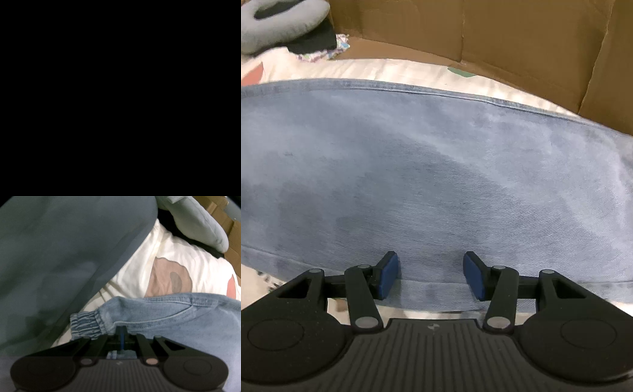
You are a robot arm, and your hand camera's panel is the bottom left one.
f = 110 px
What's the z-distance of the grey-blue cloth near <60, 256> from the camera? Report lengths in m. Around 0.103 m
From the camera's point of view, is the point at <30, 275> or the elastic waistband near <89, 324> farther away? The elastic waistband near <89, 324>
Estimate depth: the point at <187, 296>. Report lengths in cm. Around 13.7 cm
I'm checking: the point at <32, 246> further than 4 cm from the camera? Yes
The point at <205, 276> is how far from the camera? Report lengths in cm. Around 14.0 cm
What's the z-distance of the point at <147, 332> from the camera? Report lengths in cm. Around 13.6 cm
